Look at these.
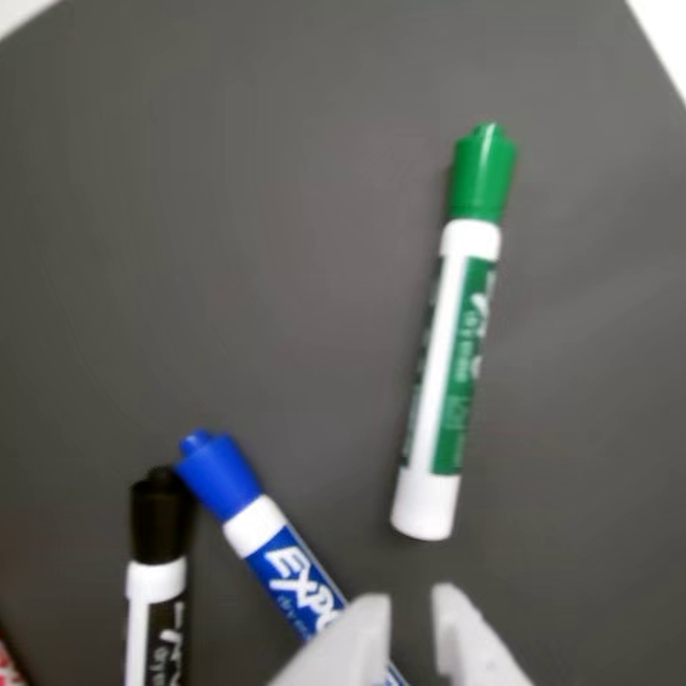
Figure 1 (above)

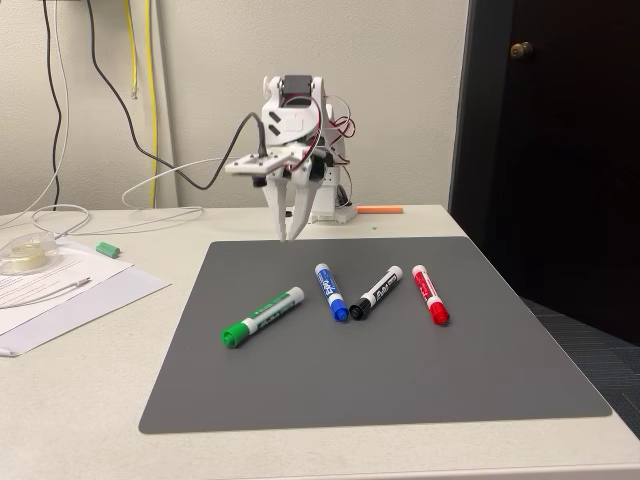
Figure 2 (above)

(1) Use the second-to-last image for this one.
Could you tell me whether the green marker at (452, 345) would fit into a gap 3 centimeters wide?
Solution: yes
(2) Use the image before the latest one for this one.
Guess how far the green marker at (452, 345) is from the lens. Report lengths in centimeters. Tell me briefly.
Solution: 15.5 centimeters or so.
